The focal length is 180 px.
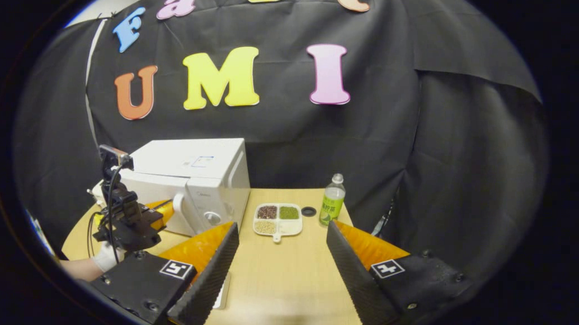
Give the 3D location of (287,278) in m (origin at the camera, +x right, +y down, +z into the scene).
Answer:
(0.003, 0.340, 0.371)

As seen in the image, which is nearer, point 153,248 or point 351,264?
point 351,264

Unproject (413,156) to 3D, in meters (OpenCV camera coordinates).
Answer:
(0.647, -0.029, 0.769)

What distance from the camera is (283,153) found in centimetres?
80.3

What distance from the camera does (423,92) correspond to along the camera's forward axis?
24.30 inches

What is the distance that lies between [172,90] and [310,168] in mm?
780

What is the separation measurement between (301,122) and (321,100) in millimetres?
136

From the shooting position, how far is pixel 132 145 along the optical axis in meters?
0.739

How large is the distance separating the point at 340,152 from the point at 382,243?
734 mm

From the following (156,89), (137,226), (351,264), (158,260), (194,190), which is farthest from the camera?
(156,89)

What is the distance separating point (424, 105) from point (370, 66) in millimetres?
336

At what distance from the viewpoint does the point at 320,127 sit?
0.753m

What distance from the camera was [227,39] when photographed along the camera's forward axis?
1.845 ft

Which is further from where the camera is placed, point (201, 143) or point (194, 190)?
point (201, 143)

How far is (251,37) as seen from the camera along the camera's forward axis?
22.49 inches

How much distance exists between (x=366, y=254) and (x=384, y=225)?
1.182m

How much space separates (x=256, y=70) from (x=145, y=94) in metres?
0.587

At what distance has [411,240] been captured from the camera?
0.715 metres

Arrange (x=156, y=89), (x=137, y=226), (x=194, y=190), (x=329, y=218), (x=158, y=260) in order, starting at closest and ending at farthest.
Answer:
(x=158, y=260) < (x=137, y=226) < (x=194, y=190) < (x=329, y=218) < (x=156, y=89)

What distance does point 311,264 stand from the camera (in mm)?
412

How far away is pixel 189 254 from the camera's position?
0.278ft

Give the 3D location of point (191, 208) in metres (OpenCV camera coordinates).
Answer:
(-0.243, 0.133, 0.389)

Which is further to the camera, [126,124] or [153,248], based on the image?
[126,124]
